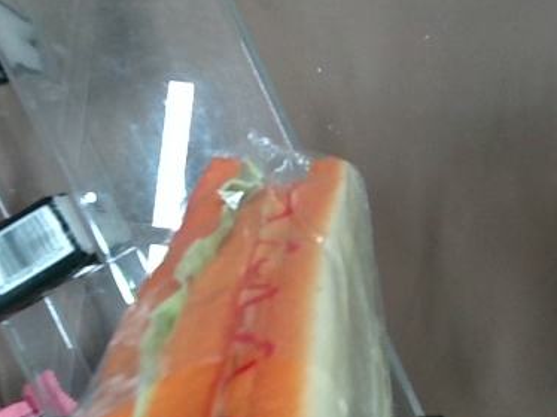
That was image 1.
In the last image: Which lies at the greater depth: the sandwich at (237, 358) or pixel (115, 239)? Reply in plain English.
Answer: Pixel (115, 239) lies farther out.
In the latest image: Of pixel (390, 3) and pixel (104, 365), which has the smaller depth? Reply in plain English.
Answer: Going with pixel (104, 365).
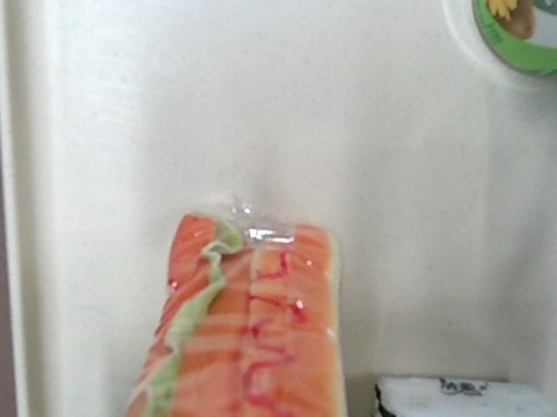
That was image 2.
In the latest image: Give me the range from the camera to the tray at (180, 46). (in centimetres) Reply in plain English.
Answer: Somewhere near 17.5 centimetres.
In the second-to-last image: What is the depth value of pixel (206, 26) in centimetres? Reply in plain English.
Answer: I'd say 33.7 centimetres.
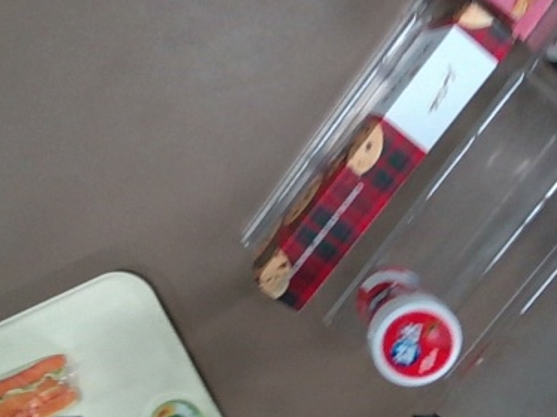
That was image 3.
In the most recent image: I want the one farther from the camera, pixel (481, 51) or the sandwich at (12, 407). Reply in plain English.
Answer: Farther: the sandwich at (12, 407)
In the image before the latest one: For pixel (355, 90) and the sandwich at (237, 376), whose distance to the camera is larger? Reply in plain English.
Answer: pixel (355, 90)
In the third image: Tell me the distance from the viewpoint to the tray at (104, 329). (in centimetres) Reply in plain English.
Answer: Depth: 52.4 centimetres.
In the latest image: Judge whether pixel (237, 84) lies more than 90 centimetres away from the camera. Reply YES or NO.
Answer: NO
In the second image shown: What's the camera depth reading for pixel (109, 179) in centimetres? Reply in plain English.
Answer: It's about 18.0 centimetres away.
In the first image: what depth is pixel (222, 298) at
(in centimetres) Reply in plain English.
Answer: Pixel (222, 298) sits about 11.9 centimetres away.
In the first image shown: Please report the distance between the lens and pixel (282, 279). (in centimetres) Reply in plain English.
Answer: About 12.1 centimetres from the camera.
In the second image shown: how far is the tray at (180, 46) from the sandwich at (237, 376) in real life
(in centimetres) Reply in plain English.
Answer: It's about 10.7 centimetres.
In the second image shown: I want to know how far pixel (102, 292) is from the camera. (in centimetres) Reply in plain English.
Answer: Estimated at 18.5 centimetres.
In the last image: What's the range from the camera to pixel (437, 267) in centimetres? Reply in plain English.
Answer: Looks like 51.2 centimetres.
